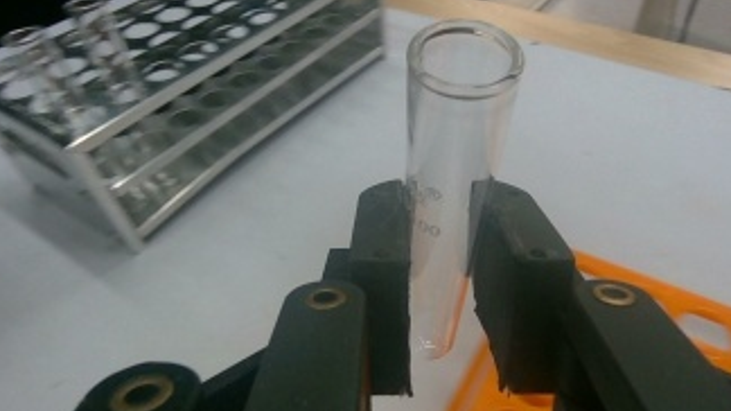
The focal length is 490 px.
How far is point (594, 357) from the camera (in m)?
0.07
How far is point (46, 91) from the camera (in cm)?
23.6
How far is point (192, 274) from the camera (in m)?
0.25
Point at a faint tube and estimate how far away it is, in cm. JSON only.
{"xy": [104, 46], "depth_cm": 22.4}
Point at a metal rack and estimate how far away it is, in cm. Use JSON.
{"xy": [258, 32], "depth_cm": 27.6}
